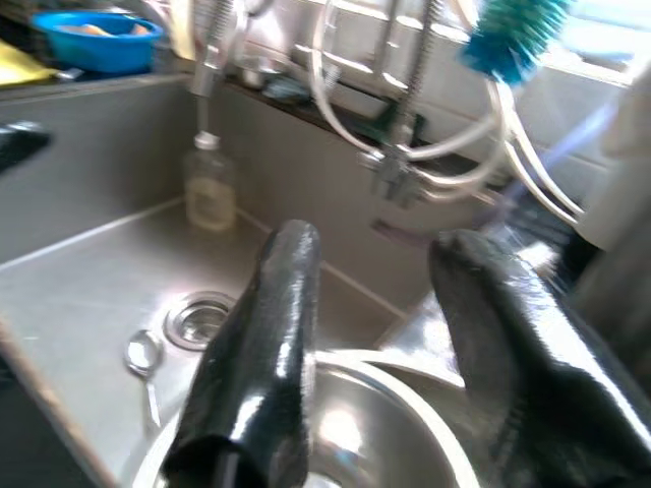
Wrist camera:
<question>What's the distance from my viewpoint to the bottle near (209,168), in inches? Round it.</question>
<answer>I'd say 25 in.</answer>
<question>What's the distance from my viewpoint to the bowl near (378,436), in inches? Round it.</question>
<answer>I'd say 7 in.</answer>
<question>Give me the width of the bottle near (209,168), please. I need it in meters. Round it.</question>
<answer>0.08 m</answer>
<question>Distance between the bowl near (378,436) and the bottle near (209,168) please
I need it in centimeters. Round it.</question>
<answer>Straight line: 54 cm.</answer>
